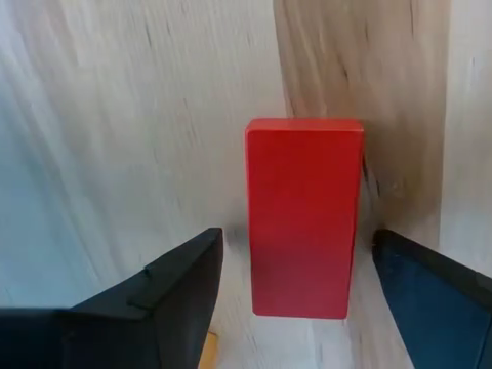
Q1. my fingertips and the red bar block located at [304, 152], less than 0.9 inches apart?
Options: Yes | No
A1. No

